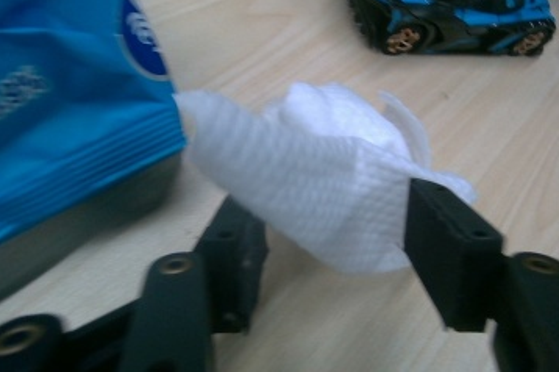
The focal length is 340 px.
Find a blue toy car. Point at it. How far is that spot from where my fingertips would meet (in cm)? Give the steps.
Where the fingertips would meet: at (332, 207), depth: about 11.4 cm
Blue toy car: at (452, 24), depth: about 17.4 cm
Forward = object depth - fingertip depth = 17.4 - 11.4 = 6.0 cm
Right of the fingertips: about 6.7 cm
Down from the fingertips: about -9.0 cm
Total distance = sqrt(forward^2 + right^2 + down^2) = sqrt(6.0^2 + 6.7^2 + (-9.0)^2) = 12.7 cm
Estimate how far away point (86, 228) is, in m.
0.12
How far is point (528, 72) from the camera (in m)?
0.21
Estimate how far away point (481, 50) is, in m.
0.20
